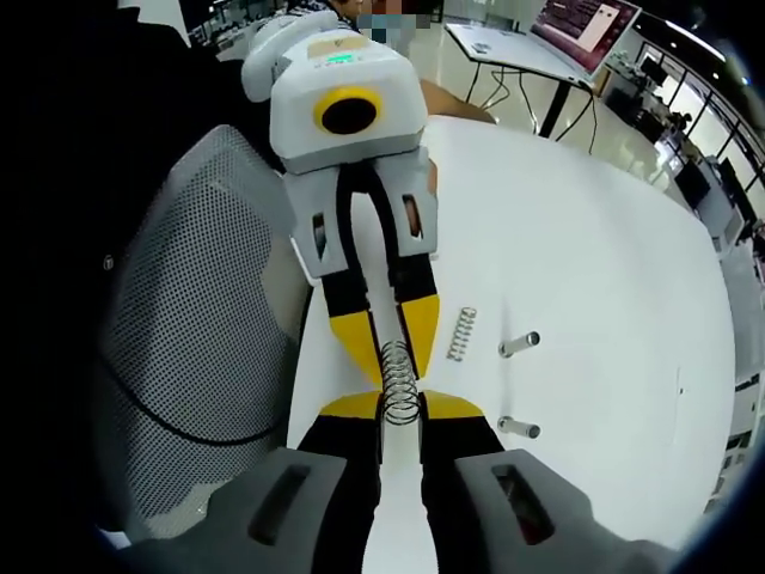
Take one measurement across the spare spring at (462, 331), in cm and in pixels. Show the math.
Physical size: about 5.4 cm
Edges: (454, 360), (470, 307)
Size in pixels = sqrt((470 - 454)^2 + (360 - 307)^2) = 55 px
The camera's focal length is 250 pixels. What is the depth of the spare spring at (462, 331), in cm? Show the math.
Depth = focal length * physical size / size in pixels = 250 * 5.4 / 55 = 24.5 cm
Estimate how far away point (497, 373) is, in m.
0.219
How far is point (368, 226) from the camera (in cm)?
29.1
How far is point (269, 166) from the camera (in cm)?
20.3
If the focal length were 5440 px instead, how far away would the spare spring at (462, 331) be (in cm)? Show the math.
Depth = focal length * physical size / size in pixels = 5440 * 5.4 / 55 = 534.1 cm
